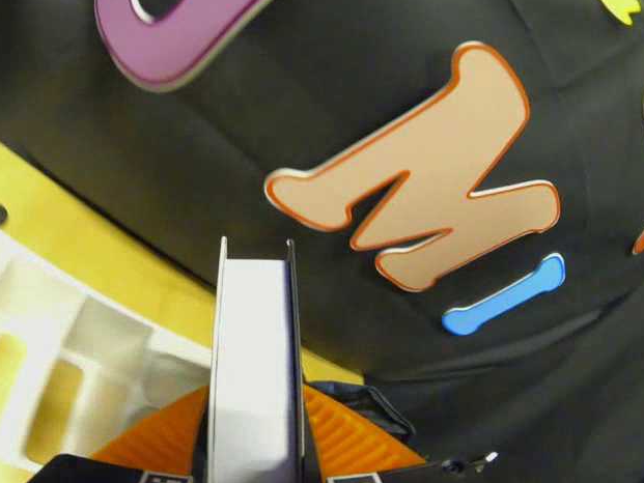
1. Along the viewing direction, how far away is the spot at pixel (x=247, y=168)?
349 millimetres, roughly.
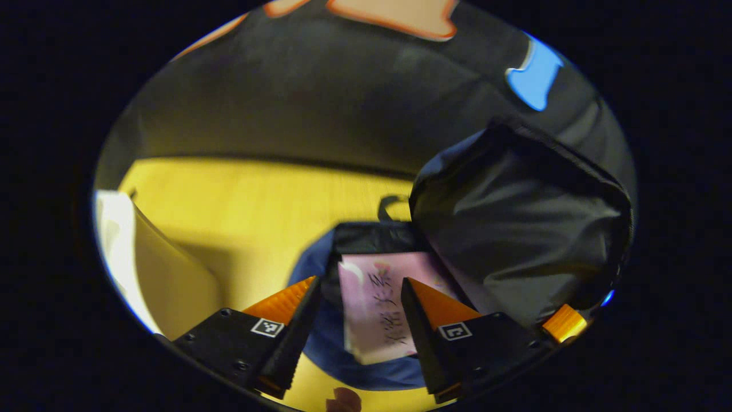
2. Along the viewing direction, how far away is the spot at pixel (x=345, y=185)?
359 millimetres, roughly.
